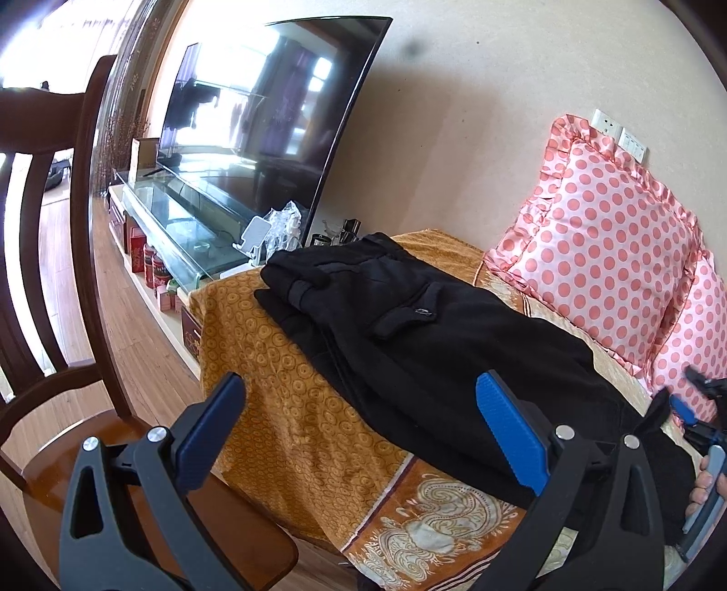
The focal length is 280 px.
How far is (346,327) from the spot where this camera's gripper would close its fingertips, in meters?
0.030

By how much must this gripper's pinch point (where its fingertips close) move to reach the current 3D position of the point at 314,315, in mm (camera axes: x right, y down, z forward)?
(-28, -24, 32)

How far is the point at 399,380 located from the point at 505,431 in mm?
65

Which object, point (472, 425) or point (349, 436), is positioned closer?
point (472, 425)

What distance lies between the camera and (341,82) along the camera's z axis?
1.795ft

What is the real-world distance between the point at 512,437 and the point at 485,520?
10.3 centimetres

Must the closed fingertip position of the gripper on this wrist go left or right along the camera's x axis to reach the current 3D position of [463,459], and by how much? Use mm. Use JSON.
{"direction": "right", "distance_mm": 52}

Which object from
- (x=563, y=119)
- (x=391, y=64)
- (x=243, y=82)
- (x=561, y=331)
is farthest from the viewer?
(x=243, y=82)

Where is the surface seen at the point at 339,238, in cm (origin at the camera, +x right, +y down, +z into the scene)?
(-7.0, -17.3, 82.5)

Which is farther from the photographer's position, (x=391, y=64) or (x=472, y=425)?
(x=391, y=64)

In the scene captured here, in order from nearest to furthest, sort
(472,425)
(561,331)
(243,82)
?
(472,425)
(561,331)
(243,82)

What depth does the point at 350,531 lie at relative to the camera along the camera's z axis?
0.652ft

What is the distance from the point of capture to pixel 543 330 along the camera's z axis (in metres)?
0.269

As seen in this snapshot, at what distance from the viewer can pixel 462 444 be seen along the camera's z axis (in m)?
0.120

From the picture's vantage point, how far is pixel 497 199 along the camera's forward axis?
611 millimetres

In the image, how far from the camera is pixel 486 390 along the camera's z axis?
9.9 cm

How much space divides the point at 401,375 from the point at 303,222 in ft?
2.110

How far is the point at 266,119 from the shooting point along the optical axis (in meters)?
0.707

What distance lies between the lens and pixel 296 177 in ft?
2.284

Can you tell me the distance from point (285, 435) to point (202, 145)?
124.0cm

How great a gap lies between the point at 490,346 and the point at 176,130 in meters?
1.698

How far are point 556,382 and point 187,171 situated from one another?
1479 mm

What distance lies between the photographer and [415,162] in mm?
690

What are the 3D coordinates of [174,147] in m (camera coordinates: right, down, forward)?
(-1.030, -0.813, 1.105)

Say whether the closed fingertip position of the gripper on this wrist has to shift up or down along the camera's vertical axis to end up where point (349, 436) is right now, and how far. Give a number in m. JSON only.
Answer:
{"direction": "down", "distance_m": 0.049}

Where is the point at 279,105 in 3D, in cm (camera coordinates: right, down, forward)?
(-24.9, -57.0, 66.6)

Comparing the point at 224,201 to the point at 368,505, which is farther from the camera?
the point at 224,201
